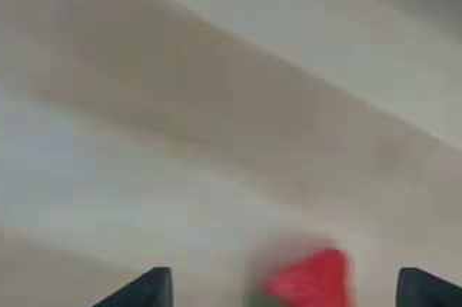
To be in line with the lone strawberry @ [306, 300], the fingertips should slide 0.3 inches right.
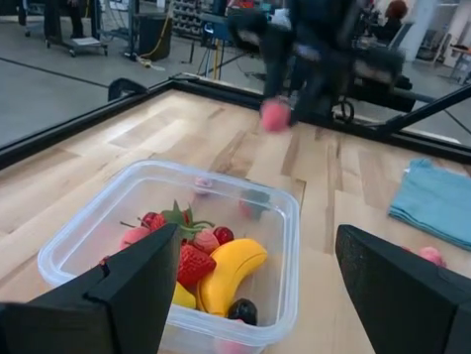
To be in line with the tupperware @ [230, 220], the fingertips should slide 0.5 inches left.
